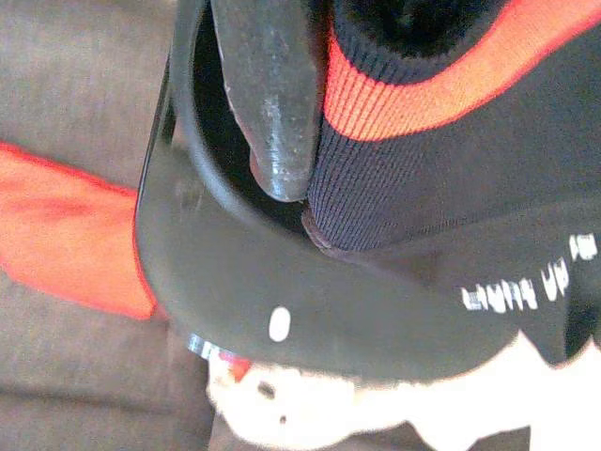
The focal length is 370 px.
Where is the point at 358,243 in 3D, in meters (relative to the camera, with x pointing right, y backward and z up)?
(0.013, -0.087, -0.003)

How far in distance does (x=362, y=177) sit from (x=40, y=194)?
2.154 ft

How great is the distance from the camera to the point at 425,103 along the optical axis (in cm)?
5.9

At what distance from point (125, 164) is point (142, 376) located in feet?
1.628

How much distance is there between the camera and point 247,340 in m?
0.356

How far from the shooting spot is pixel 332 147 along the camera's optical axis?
66mm

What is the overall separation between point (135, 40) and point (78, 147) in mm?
179

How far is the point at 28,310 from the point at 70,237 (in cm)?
31.0

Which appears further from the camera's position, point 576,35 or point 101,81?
point 101,81

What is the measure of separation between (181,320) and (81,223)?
0.362 meters

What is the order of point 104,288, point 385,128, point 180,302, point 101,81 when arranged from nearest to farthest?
point 385,128 < point 180,302 < point 101,81 < point 104,288

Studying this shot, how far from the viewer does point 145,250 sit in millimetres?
342

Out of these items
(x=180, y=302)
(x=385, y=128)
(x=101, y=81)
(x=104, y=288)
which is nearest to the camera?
(x=385, y=128)

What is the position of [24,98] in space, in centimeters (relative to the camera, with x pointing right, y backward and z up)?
(-38.2, -51.9, 18.0)

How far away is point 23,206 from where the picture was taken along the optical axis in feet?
1.915

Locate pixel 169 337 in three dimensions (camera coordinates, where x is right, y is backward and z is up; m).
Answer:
(-0.293, -0.833, -0.243)

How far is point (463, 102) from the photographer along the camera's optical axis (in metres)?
0.062

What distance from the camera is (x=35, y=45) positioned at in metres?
0.503

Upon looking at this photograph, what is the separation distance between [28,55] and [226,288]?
43.7cm

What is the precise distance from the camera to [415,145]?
6.4 cm

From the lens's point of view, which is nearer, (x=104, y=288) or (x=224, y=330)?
(x=224, y=330)

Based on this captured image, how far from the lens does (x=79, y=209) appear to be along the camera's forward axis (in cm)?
59.3

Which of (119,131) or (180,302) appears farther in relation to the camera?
(119,131)
